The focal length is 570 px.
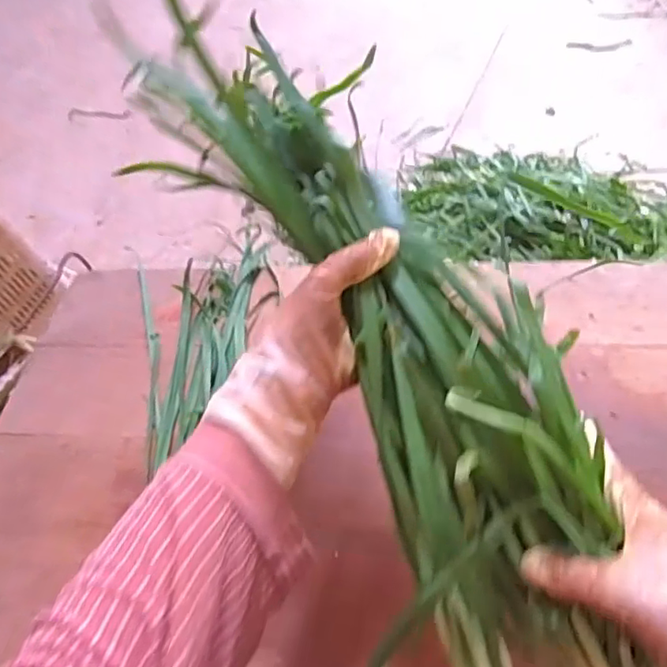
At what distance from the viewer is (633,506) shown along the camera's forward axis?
1.074 ft

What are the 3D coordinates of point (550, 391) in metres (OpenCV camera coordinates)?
(0.130, 0.035, 0.330)

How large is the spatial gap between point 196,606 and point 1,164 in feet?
5.082

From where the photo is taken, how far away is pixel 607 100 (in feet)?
4.393

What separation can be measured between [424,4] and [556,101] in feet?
2.082

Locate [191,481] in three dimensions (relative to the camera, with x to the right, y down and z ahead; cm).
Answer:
(-7.3, 7.7, 30.5)

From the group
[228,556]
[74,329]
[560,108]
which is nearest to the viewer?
[228,556]

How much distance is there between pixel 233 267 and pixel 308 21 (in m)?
1.343

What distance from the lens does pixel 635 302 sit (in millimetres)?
583

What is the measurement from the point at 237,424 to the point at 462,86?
1.491 meters

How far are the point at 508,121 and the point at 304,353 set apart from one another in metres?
1.192

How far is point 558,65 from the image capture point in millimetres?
1444

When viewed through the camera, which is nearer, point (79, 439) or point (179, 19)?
point (179, 19)

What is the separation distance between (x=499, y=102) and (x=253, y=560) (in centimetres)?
134.6

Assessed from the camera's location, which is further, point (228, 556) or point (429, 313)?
point (429, 313)

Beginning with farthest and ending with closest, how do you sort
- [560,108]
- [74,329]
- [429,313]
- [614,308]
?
[560,108] → [74,329] → [614,308] → [429,313]

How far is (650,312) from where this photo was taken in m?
0.574

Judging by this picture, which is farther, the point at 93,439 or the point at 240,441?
the point at 93,439

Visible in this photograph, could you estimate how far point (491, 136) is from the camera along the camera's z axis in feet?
4.221

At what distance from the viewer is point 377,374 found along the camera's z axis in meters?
0.358

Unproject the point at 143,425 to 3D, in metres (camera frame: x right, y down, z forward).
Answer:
(-0.193, 0.094, 0.603)

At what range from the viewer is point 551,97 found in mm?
1365

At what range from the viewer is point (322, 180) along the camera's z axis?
38.5cm
